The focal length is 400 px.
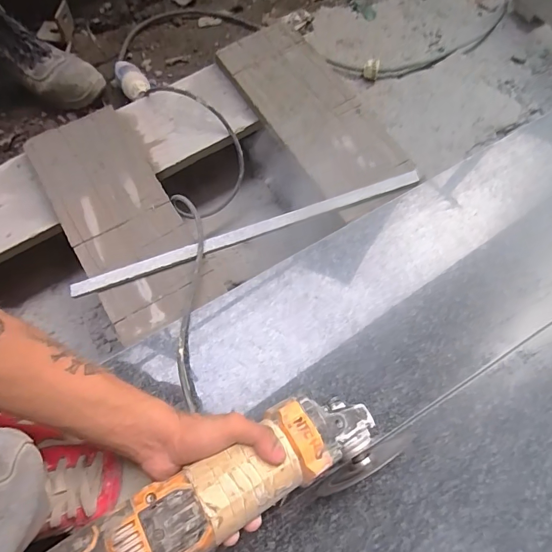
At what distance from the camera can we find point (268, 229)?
1.807ft

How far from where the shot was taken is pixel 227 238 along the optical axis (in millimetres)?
535

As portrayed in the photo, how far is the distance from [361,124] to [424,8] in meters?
0.571

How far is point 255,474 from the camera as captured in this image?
0.327 m

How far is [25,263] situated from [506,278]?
72.4cm

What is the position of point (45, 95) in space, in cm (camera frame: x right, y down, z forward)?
(-44.1, -34.7, 77.3)

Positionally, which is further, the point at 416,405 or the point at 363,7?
the point at 363,7

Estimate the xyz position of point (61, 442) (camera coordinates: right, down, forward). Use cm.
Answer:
(-20.7, 16.1, 38.7)

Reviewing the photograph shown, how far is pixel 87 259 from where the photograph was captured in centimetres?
54.9

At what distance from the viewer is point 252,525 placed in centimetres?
33.8

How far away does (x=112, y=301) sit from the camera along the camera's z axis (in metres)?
0.520

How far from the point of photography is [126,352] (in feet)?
1.556

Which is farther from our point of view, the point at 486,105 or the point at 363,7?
the point at 363,7

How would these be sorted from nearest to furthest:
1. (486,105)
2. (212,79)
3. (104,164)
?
(104,164) → (212,79) → (486,105)

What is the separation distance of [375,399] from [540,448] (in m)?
0.183

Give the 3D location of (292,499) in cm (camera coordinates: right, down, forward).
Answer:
(1.7, 23.4, 41.7)

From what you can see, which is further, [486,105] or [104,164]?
[486,105]

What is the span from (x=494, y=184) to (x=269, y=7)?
2.276 feet

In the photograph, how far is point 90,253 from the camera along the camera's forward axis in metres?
0.550

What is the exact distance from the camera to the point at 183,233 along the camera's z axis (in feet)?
1.831

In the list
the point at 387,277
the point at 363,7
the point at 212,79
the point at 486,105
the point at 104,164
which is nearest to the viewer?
the point at 387,277

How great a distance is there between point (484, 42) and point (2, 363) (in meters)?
1.095

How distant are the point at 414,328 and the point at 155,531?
1.119 ft
